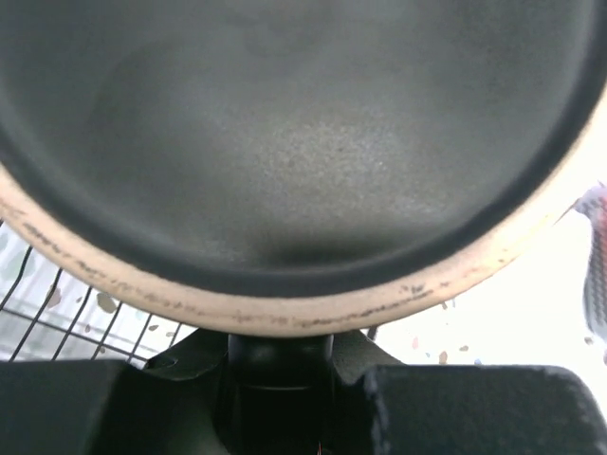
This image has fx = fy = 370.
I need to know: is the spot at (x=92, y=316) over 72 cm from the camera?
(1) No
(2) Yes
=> 1
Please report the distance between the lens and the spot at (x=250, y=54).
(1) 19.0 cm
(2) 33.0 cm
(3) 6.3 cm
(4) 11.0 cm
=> 3
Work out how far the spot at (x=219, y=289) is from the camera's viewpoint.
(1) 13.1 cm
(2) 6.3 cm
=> 2
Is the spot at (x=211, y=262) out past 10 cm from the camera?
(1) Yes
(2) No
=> 2
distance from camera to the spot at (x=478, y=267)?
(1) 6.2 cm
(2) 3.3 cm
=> 1
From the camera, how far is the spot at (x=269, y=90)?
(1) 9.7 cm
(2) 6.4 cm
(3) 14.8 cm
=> 2
